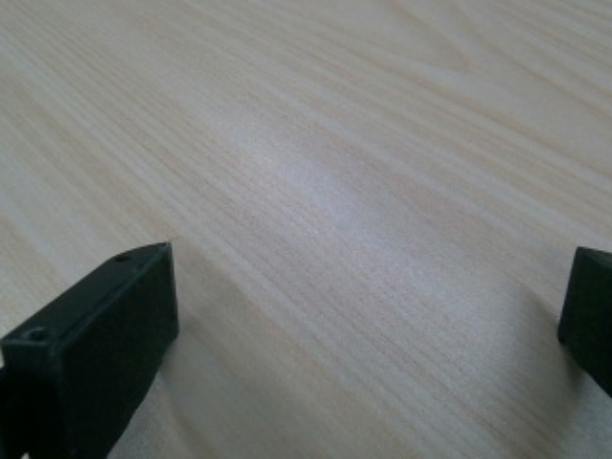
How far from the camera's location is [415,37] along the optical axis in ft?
0.478

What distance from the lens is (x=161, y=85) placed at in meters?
0.139

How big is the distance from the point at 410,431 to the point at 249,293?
0.048 meters

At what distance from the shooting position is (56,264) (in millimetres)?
110

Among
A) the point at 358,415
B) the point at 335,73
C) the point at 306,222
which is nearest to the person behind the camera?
the point at 358,415

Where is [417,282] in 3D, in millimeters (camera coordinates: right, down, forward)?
(28, 13, 103)

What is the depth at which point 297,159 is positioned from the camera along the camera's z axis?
0.123m

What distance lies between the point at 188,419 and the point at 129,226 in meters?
0.053

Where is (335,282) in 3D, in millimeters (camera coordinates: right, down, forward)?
(8, 13, 104)

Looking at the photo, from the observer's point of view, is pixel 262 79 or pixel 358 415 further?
pixel 262 79

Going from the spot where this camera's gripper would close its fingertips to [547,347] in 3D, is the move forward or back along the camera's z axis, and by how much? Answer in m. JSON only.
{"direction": "back", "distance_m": 0.018}

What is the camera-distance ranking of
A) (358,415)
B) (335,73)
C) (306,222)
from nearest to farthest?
(358,415), (306,222), (335,73)

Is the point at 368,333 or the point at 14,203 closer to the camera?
the point at 368,333

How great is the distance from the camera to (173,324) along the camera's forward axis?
9.5cm

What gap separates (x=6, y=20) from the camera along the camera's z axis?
0.521ft

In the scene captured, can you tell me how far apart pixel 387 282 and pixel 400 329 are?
0.49 inches

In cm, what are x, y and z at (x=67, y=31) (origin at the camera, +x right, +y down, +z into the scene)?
(-8.6, -7.2, 15.5)

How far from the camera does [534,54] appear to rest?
0.139 metres

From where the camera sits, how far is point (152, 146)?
0.418 feet

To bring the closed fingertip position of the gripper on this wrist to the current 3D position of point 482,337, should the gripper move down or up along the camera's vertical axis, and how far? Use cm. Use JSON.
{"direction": "down", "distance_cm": 1.9}

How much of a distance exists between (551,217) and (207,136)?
0.334 feet

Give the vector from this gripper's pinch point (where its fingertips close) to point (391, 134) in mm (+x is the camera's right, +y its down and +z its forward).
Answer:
(12, -35, 14)

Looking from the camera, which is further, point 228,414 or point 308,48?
point 308,48

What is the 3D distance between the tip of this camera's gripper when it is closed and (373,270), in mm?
8

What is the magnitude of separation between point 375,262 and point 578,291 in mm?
45

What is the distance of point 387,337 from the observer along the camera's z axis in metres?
0.097

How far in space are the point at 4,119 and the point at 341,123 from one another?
0.349ft
